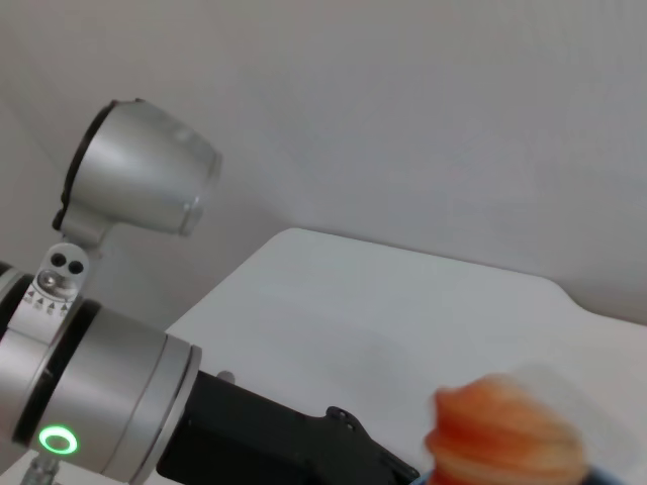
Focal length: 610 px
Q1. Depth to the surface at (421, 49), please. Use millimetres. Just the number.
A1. 407

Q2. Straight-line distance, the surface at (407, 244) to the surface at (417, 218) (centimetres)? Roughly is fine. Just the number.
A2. 5

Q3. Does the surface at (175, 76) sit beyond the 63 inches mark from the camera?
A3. no

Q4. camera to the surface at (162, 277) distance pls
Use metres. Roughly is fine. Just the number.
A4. 1.21

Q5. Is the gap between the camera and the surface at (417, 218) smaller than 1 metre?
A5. yes

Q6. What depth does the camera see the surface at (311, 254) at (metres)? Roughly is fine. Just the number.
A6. 0.69

